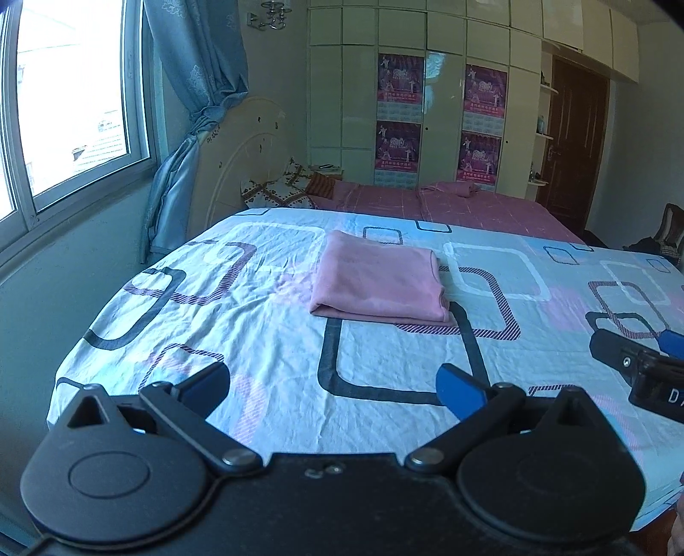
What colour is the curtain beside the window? The curtain is blue.
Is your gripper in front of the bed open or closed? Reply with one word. Open
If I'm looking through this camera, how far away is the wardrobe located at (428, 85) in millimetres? 2183 millimetres
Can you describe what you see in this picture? I see a bedroom where a folded piece of cloth lies on a bed with a geometric-patterned sheet, with another bed, tall cabinets with posters and a door behind it, and a window on the left.
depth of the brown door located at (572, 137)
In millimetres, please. 2453 millimetres
